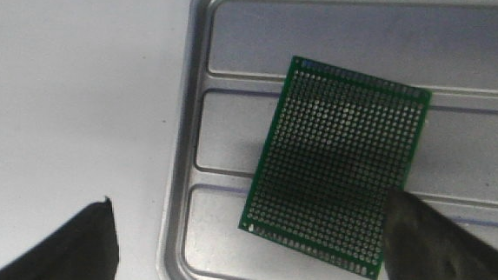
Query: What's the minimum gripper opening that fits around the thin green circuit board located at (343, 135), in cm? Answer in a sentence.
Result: The width of the thin green circuit board located at (343, 135) is 6.0 centimetres.
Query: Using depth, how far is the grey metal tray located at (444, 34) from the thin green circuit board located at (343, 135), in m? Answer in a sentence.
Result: The 3D distance between the grey metal tray located at (444, 34) and the thin green circuit board located at (343, 135) comes to 0.061 metres.
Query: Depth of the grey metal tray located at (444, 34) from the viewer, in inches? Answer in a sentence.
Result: The depth of the grey metal tray located at (444, 34) is 7.3 inches.
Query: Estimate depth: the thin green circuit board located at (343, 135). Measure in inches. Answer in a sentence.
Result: Relative to the camera, the thin green circuit board located at (343, 135) sits at a depth of 7.3 inches.
